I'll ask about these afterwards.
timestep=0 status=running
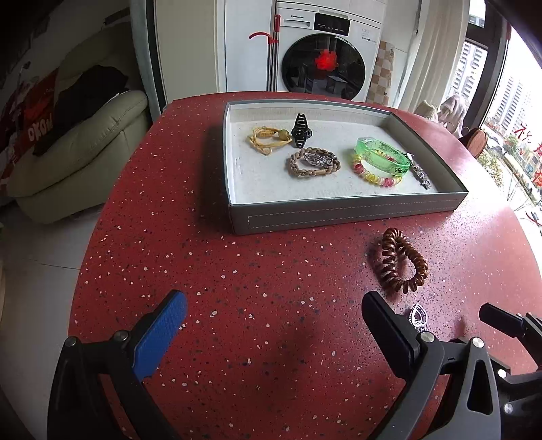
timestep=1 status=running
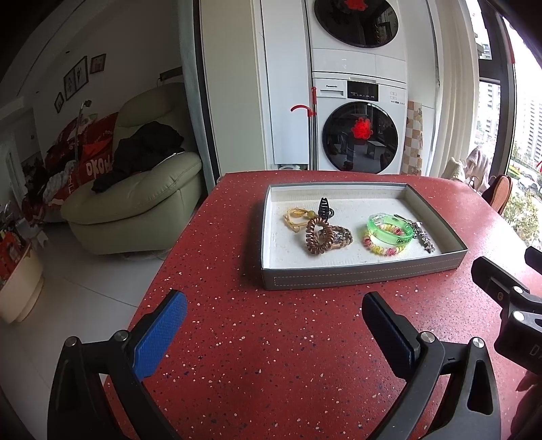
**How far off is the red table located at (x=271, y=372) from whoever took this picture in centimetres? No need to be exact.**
16 cm.

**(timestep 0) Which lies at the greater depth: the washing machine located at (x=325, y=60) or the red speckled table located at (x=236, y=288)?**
The washing machine.

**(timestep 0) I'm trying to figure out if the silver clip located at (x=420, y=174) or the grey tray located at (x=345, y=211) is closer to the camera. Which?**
The grey tray.

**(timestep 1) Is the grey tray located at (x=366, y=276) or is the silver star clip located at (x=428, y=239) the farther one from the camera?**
The silver star clip.

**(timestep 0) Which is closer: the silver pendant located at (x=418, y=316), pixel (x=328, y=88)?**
The silver pendant located at (x=418, y=316).

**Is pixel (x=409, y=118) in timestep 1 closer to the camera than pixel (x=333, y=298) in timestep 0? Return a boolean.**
False

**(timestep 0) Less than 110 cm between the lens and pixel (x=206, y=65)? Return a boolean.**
True

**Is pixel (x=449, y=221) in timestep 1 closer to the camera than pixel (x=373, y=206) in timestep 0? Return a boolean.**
False

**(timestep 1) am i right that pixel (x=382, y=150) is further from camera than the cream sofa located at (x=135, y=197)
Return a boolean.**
True

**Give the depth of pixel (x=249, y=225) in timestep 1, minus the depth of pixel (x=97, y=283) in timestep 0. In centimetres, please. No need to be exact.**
21 cm.

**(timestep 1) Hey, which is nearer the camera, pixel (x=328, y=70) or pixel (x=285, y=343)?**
Pixel (x=285, y=343).

